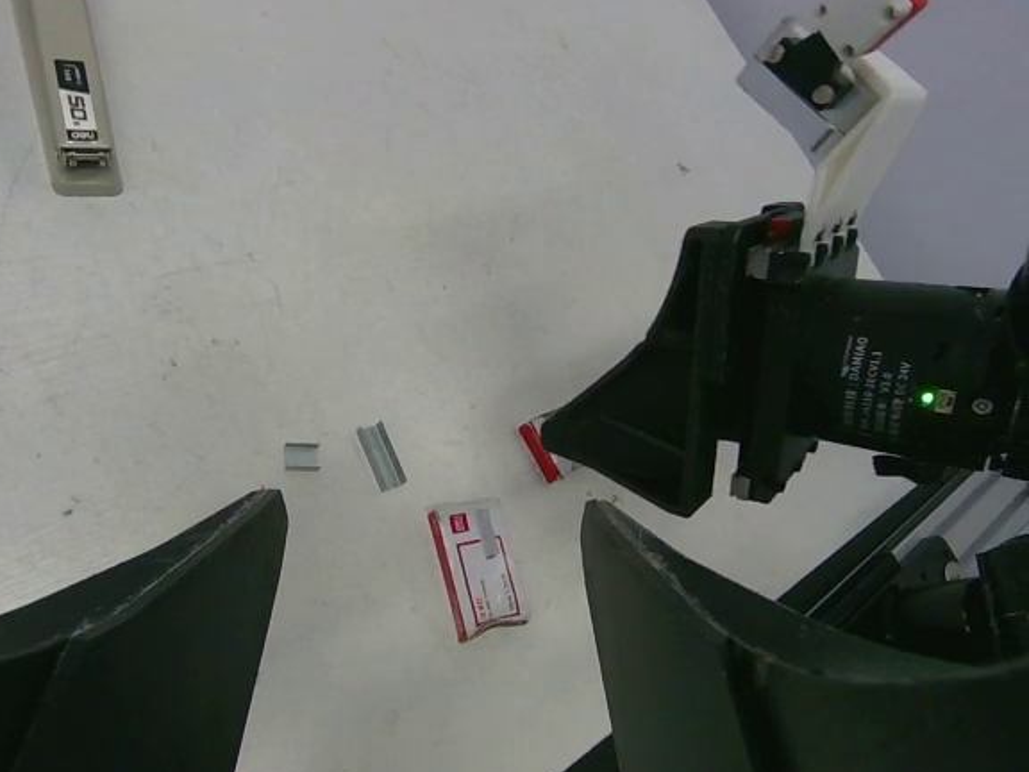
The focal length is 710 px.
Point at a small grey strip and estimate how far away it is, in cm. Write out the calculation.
Pixel: (376, 442)
Edge pixels: (369, 427), (394, 487)
Apparent span = √((394 - 369)² + (487 - 427)²) = 65 px
True span ≈ 3.4 cm
Depth = focal length · true span / apparent span = 710 · 3.4 / 65 = 37.1 cm
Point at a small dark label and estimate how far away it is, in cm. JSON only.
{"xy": [70, 70], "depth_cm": 32.9}
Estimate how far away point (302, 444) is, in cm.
35.2
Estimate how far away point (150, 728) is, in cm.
8.8
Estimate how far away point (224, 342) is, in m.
0.357
